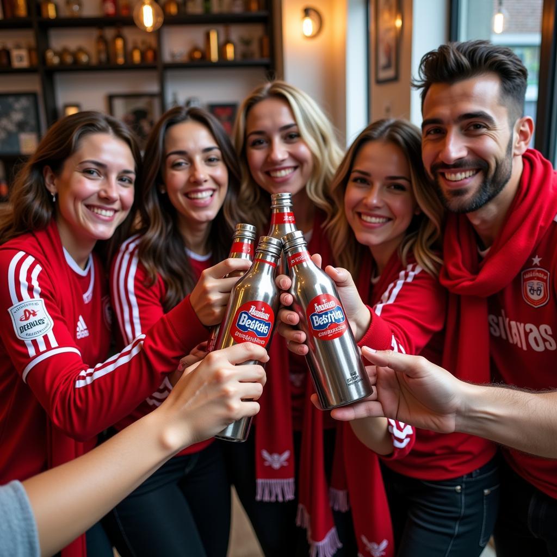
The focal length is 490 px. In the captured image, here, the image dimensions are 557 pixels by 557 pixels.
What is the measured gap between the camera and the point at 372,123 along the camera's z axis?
1.53m

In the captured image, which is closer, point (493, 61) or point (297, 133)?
point (493, 61)

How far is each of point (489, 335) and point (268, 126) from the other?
0.99 meters

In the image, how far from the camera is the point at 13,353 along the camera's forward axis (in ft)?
3.89

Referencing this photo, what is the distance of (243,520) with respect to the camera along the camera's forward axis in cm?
252

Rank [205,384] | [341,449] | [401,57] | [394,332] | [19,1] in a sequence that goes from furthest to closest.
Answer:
[19,1] → [401,57] → [341,449] → [394,332] → [205,384]

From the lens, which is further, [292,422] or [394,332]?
[292,422]

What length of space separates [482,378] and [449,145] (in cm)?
62

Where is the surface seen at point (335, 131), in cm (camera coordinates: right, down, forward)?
(24, -61, 203)

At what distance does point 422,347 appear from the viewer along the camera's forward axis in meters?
1.35

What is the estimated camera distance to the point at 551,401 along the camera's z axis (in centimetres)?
105

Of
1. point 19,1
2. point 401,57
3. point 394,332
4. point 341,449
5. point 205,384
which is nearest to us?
point 205,384

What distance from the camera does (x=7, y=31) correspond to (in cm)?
471

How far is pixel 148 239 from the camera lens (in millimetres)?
1525

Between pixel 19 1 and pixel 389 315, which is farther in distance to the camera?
pixel 19 1

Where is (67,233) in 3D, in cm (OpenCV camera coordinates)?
(-61, -13, 142)

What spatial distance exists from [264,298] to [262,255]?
0.09 meters

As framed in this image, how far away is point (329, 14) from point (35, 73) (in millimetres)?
2838

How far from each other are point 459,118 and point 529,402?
0.72 meters

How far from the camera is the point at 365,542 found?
4.64ft

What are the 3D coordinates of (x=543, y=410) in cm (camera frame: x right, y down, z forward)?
(56, 28, 104)

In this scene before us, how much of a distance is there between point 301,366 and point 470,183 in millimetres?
751

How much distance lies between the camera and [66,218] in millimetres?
1421
